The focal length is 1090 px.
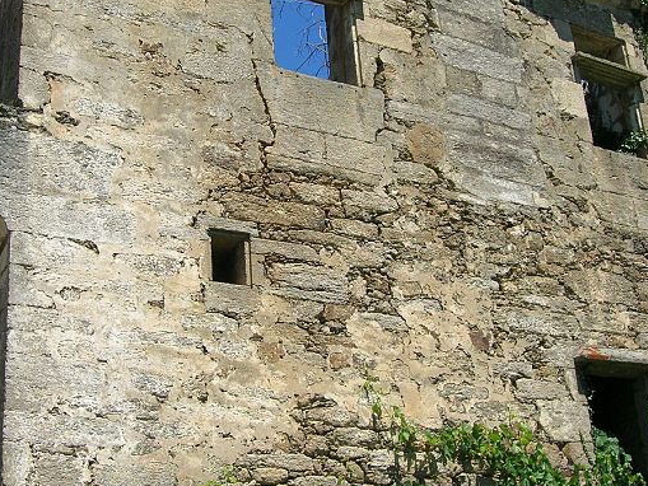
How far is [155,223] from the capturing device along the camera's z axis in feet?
21.9

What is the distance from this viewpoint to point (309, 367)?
6854 mm

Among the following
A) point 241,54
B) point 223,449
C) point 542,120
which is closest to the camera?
point 223,449

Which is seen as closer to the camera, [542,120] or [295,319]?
[295,319]

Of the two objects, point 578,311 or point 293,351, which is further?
point 578,311

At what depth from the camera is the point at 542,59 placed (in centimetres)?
925

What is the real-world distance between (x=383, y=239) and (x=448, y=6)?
233cm

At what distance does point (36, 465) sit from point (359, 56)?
3.88 meters

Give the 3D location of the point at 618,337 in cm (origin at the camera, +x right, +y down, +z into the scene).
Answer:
(224, 72, 844)

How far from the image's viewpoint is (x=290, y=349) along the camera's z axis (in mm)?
6818

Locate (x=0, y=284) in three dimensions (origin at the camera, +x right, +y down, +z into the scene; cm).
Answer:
(-185, 24, 622)

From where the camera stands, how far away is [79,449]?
5921mm

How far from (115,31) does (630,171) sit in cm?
461

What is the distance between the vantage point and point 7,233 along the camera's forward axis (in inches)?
244

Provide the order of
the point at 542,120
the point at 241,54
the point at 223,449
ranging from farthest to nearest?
1. the point at 542,120
2. the point at 241,54
3. the point at 223,449

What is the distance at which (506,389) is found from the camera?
301 inches

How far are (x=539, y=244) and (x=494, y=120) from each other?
1.04 m

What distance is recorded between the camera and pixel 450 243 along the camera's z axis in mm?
7859

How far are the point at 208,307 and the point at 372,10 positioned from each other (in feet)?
9.72

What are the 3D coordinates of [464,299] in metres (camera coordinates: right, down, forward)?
(0.98, 0.40, 7.74)

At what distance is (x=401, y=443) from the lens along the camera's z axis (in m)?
7.02

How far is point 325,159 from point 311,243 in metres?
0.67

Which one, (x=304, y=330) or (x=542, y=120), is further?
(x=542, y=120)
